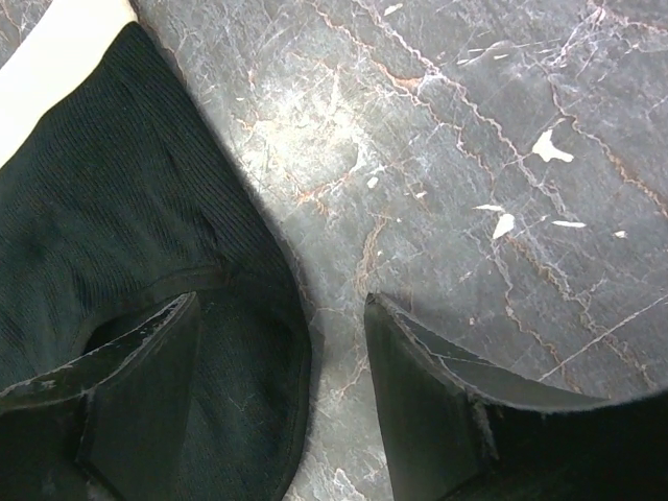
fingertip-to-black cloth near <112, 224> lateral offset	Left: 7.0 centimetres
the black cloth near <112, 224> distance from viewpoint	18.4 centimetres
